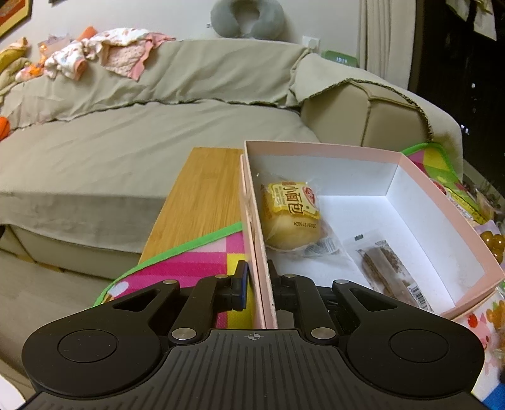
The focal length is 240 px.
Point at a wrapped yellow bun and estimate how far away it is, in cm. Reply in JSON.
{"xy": [289, 214], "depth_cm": 18.5}
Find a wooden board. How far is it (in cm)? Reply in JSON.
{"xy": [202, 202], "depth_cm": 26.3}
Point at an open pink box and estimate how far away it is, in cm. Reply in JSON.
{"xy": [442, 202], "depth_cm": 17.2}
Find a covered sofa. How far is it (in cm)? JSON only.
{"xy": [142, 126], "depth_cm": 60.8}
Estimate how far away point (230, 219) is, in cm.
24.4
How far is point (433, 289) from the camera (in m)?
0.160
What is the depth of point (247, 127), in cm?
62.8
